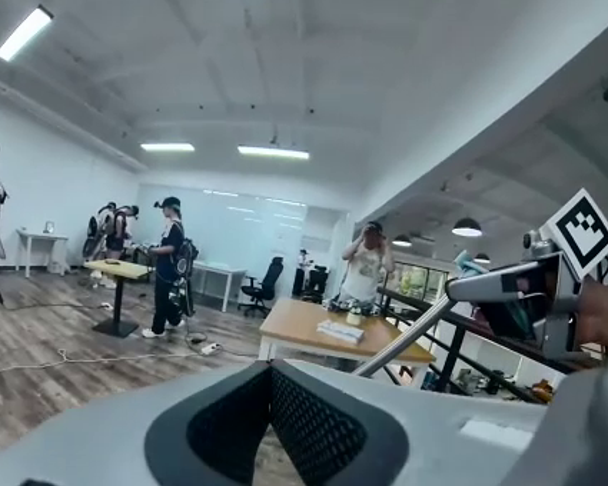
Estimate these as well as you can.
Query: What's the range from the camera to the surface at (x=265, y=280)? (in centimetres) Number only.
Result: 397
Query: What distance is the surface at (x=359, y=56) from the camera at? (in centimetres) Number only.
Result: 227
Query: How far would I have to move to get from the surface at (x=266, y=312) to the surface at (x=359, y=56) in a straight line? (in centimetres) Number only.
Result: 435
